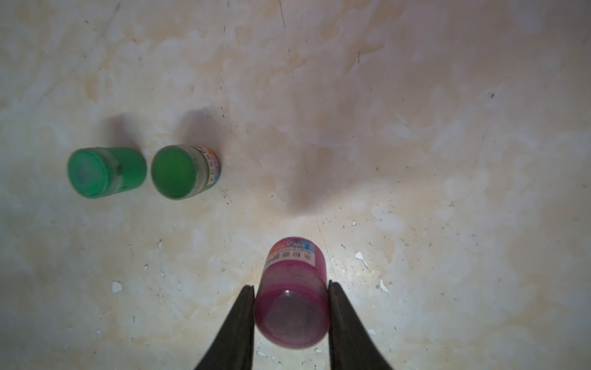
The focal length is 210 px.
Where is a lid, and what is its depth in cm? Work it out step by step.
Location: (175, 167)
Endpoints: (156, 154), (191, 190)
Size in the image = √((191 - 156)² + (190 - 154)²) = 50 px
True size ≈ 3.0 cm
Depth = focal length × true size / size in the image = 210 × 3.0 / 50 = 12.6 cm
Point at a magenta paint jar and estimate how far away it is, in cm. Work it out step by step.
Location: (292, 316)
Endpoints: (256, 295), (327, 290)
Size in the image = √((327 - 256)² + (295 - 290)²) = 71 px
True size ≈ 2.9 cm
Depth = focal length × true size / size in the image = 210 × 2.9 / 71 = 8.6 cm
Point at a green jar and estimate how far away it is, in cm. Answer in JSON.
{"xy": [105, 171], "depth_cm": 14.1}
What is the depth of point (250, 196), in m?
0.162
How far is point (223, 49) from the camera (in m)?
0.151
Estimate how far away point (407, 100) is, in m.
0.137
